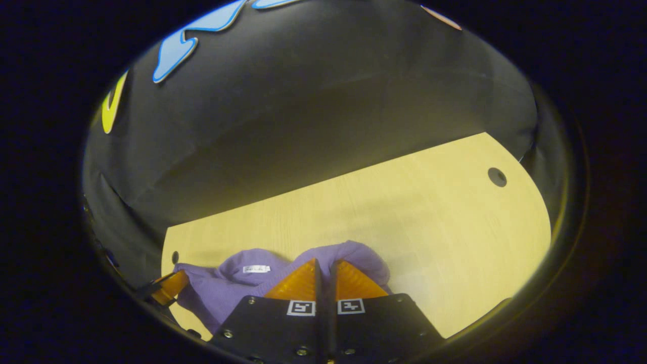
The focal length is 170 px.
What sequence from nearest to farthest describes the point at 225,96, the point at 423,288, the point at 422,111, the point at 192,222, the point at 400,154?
1. the point at 423,288
2. the point at 225,96
3. the point at 422,111
4. the point at 400,154
5. the point at 192,222

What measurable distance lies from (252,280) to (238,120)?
0.290 meters

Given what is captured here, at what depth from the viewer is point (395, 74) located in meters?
0.168

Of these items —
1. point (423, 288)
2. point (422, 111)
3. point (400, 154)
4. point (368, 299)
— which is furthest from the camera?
point (400, 154)

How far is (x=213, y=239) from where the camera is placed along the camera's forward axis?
304mm

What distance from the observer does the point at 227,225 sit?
0.324 m

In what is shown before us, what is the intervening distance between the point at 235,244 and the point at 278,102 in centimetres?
30.8

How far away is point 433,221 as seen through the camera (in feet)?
0.652

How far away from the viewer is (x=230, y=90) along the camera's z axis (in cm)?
16.2

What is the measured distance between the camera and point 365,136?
26.3 centimetres

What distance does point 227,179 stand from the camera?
29.9cm

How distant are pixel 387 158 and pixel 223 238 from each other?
41.1 cm

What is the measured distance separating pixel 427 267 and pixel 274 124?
1.047 ft

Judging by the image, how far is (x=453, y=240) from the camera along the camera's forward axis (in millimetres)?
165

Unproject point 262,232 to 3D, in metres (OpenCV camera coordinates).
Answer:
(-0.118, 0.100, 0.283)

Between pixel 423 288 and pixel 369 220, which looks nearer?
pixel 423 288

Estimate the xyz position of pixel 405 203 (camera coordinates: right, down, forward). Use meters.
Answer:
(0.130, 0.032, 0.236)

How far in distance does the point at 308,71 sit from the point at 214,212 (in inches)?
17.53

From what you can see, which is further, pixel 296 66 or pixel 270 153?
pixel 270 153

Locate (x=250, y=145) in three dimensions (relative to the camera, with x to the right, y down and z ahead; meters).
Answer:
(-0.125, -0.078, 0.247)

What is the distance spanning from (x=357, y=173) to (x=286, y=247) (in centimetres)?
20.3

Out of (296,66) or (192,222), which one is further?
(192,222)

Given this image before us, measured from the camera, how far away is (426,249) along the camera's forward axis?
6.87 inches
